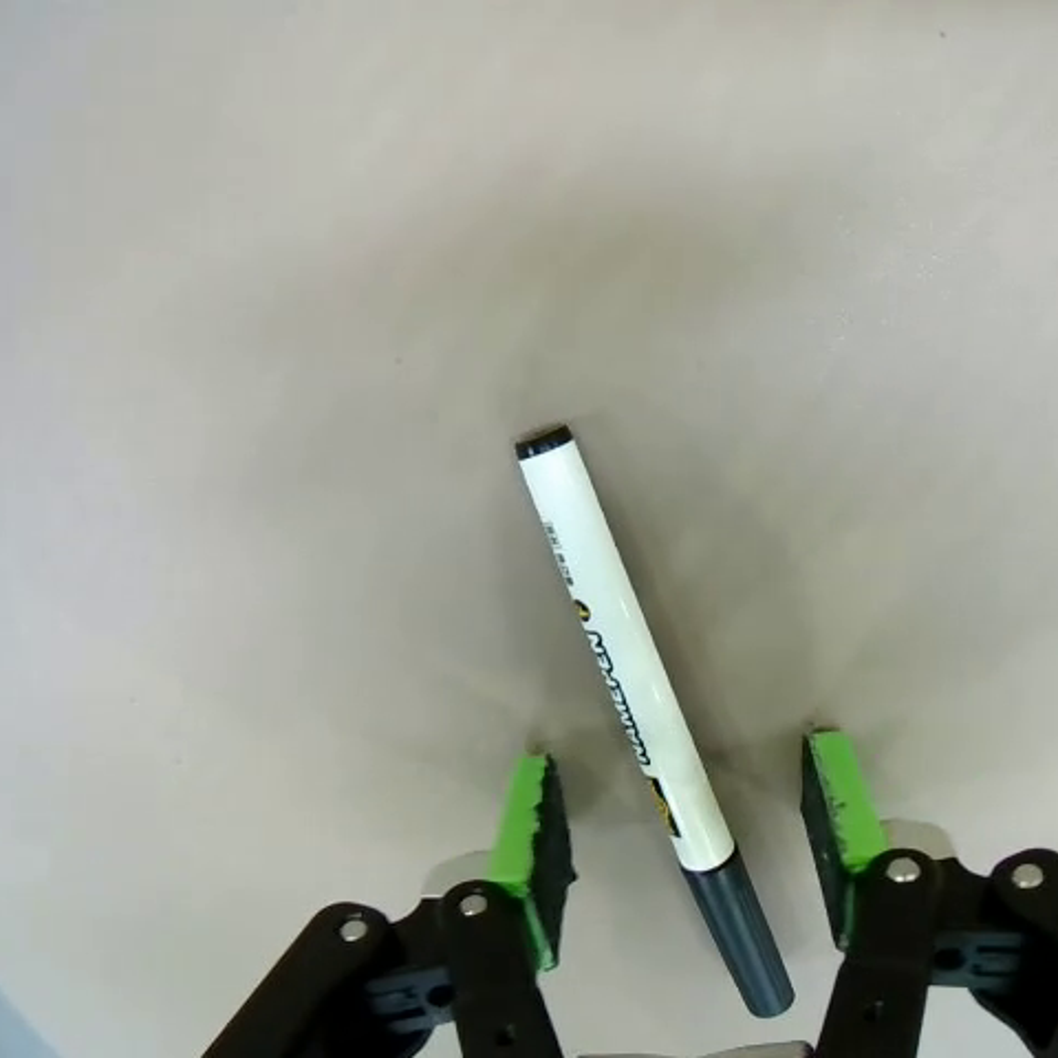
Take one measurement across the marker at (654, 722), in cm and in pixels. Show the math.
Real span ≈ 1.0 cm
Edge pixels: (627, 734), (680, 713)
Span in the image = √((680 − 627)² + (734 − 713)²) = 57 px
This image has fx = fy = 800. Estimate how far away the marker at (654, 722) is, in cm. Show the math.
Depth = focal length × real span / span in the image = 800 × 1.0 / 57 = 14.0 cm
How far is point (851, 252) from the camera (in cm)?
12.2
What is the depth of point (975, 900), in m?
0.094
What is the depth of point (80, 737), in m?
0.164
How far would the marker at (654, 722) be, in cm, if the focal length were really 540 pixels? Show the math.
Depth = focal length × real span / span in the image = 540 × 1.0 / 57 = 9.5 cm
